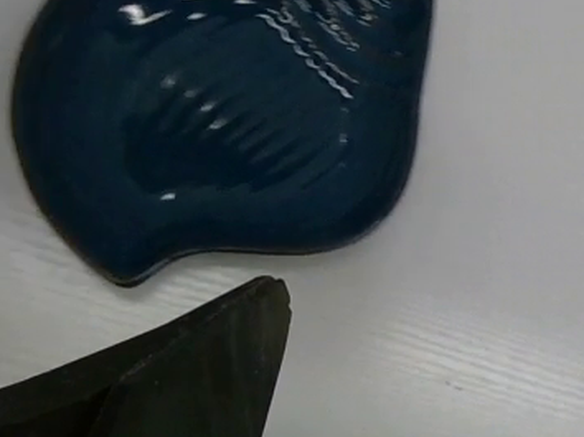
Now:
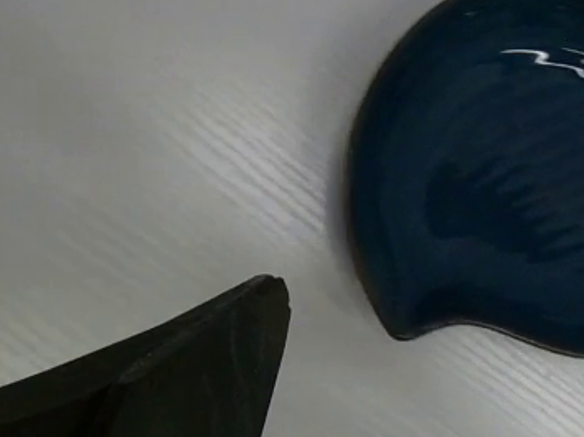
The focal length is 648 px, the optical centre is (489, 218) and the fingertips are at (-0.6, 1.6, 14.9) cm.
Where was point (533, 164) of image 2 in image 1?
[226, 100]
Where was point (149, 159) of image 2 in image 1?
out of view
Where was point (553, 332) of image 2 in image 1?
[285, 239]
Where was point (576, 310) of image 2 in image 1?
[307, 216]
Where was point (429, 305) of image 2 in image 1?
[149, 247]
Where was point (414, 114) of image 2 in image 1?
[80, 85]
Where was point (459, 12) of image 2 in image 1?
out of view
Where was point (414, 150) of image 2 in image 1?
[94, 117]
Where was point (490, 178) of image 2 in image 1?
[187, 125]
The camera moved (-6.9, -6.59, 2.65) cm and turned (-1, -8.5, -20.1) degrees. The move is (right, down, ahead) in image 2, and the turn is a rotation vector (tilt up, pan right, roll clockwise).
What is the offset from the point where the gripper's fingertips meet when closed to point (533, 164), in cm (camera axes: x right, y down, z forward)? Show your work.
Match in image 1: (226, 100)
Lens distortion: small
With the camera's turn undone = (226, 100) rotated by (1, 8.5, 20.1) degrees = (385, 30)
Parallax in x = 385 - 533 = -148 px
Pixels from centre = 385 - 489 = -104 px
Depth = (focal length · move right - pixels from centre · move ahead) / parallax = (648 · (-6.9) - (-104) · 2.65) / (-148) = (-4471.2 - (-275.6)) / (-148) = -4195.6 / (-148) = 28.3 cm
Right of the camera = (x - centre x) · depth / focal length = (533 - 489) · 28.3 / 648 = 1.9 cm
Down from the camera = (y - centre y) · depth / focal length = (164 - 218) · 28.3 / 648 = -2.4 cm
Offset = (right, down, depth) - fingertips = (1.9, -2.4, 28.3) - (-0.6, 1.6, 14.9) = (2.5, -4.0, 13.4) cm
Would the fingertips close on that exact spot? no
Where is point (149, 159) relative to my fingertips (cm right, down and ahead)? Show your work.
Match in image 1: out of view, so can't triangulate
Estimated depth ≈ 23.9 cm
Right of the camera ≈ -12.7 cm
Down from the camera ≈ -2.2 cm
Offset = (right, down, depth) - fingertips = (-12.7, -2.2, 23.9) - (-0.6, 1.6, 14.9) = (-12.1, -3.8, 9.0) cm
Would the fingertips close on that exact spot? no
